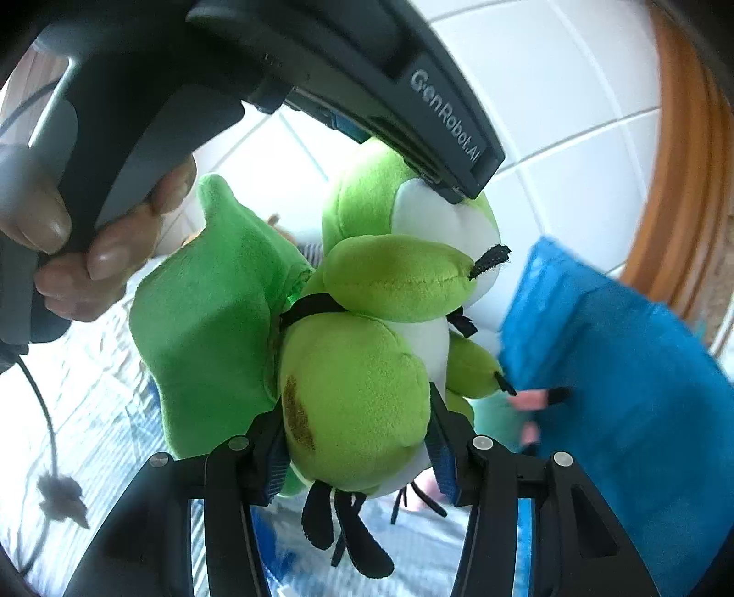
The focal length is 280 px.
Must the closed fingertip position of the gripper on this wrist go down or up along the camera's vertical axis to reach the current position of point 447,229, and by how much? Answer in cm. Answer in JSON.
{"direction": "up", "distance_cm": 7.1}

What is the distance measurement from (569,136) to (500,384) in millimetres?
743

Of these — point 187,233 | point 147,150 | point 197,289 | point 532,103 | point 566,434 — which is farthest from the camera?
point 187,233

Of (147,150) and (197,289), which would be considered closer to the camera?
(147,150)

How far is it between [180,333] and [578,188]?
33.50 inches

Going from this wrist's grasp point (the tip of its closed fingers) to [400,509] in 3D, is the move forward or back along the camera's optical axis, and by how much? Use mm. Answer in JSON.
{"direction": "forward", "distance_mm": 149}

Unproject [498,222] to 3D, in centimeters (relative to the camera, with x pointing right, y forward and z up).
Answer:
(34.3, 62.8, 22.8)

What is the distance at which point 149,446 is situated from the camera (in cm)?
25.8

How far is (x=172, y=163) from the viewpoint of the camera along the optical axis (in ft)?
0.202

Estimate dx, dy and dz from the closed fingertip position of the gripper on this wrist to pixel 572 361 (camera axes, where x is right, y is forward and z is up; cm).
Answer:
(22.2, 10.7, -1.4)

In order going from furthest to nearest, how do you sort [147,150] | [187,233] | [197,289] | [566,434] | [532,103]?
[187,233], [532,103], [566,434], [197,289], [147,150]

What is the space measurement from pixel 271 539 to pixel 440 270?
30.4 cm

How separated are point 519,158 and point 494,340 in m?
0.462

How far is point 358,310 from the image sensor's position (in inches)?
3.68

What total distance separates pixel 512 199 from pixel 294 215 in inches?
21.89

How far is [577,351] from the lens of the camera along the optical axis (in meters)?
0.232

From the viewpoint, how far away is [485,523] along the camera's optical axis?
4.5 centimetres

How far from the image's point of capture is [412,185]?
10.2cm

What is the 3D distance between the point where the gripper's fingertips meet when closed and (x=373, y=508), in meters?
0.241

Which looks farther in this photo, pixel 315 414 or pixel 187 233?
pixel 187 233

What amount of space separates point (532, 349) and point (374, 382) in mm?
338

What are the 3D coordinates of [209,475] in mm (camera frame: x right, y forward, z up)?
(-40, 57, -42)

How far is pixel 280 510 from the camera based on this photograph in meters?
0.251

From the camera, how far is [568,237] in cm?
60.6

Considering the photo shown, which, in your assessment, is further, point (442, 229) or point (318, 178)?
point (318, 178)

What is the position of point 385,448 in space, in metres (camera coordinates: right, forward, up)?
(0.007, 0.076, -0.039)

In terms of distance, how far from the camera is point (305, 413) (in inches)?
3.19
